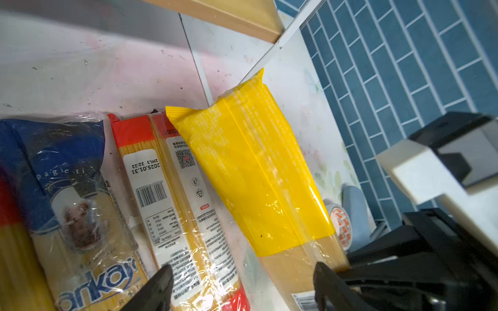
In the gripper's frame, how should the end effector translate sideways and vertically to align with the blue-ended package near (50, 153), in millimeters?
left: 168 mm / up: 29 mm

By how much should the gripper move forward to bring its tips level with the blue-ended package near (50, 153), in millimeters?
79 mm

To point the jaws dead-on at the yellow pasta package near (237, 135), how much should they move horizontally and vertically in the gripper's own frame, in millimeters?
left: 4 mm / up: 48 mm

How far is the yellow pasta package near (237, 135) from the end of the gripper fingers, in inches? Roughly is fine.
3 in

